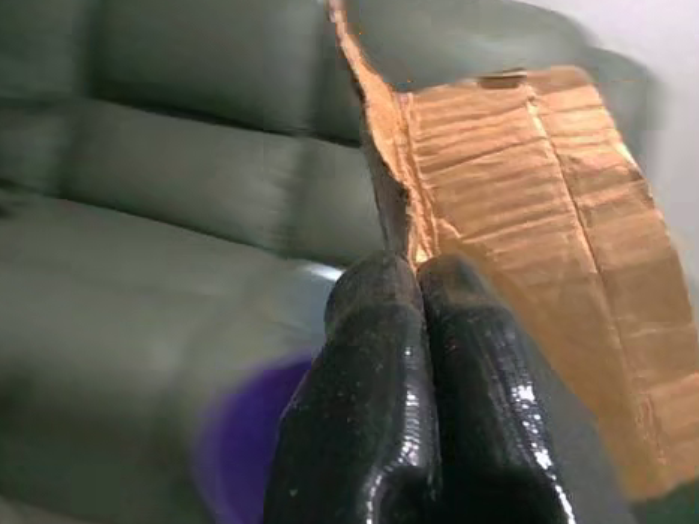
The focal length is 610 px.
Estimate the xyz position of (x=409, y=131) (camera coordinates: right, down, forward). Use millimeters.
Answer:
(16, -34, 158)

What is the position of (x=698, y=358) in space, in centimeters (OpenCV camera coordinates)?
(8.0, 2.2, 13.8)

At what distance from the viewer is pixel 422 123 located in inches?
6.27

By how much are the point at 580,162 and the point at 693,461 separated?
7.3cm

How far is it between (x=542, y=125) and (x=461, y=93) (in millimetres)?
24

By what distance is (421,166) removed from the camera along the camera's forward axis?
151mm

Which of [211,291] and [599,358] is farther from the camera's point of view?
[211,291]

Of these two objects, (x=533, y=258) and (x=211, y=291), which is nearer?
(x=533, y=258)

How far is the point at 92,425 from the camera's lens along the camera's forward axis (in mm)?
823

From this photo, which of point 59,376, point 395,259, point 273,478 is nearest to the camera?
point 273,478

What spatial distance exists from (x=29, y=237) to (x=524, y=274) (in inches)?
40.73

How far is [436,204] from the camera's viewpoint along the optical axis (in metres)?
0.147

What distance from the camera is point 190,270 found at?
1005 mm

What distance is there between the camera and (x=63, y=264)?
0.957m

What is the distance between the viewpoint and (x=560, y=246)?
14.3cm

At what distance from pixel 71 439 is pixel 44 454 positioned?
5.4cm

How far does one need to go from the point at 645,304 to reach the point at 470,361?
0.090 meters

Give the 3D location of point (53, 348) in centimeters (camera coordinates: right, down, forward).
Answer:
(-39.8, 11.5, 82.7)

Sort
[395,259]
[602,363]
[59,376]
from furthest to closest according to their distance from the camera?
[59,376] > [602,363] > [395,259]

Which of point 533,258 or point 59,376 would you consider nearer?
point 533,258

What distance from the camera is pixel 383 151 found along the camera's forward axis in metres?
0.149

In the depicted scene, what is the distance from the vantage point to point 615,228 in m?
0.144

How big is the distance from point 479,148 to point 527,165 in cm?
1.3
